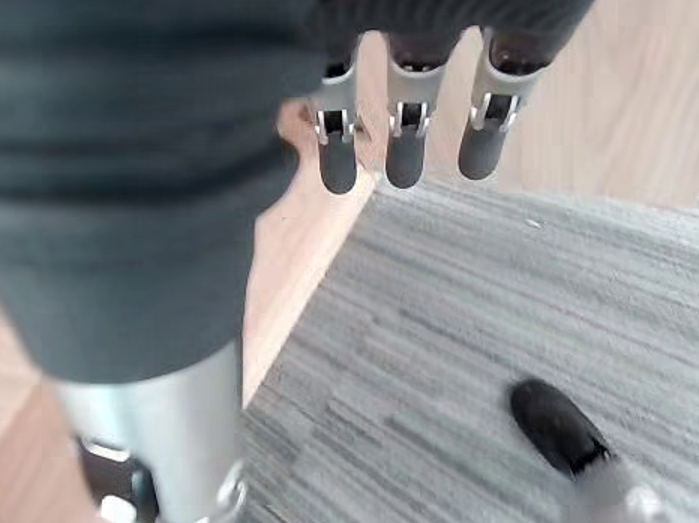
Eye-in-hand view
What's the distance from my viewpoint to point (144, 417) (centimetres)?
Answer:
about 6.4 centimetres
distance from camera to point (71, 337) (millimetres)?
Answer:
about 57 millimetres
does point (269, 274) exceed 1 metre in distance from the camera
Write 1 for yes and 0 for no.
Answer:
0
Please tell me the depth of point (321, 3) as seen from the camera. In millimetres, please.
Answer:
about 66 millimetres
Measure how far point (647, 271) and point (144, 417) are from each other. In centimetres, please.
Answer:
about 66.7 centimetres
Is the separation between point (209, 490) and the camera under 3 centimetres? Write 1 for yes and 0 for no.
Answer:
0
